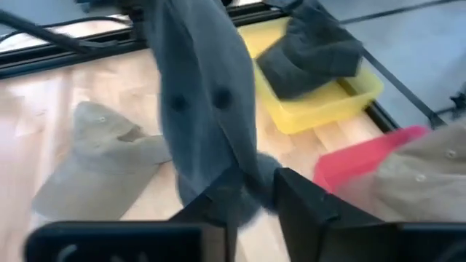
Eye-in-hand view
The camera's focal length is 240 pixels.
Poking the yellow bin at pixel [336, 109] so it moves away from the image's vertical centre line: left or right side?
=> left
Does the part of the yellow bin at pixel [336, 109] fall inside the right half of the frame?
=> yes
Relative to the pink bin at pixel [358, 159], is steering to the right a move away from or toward it?
=> toward
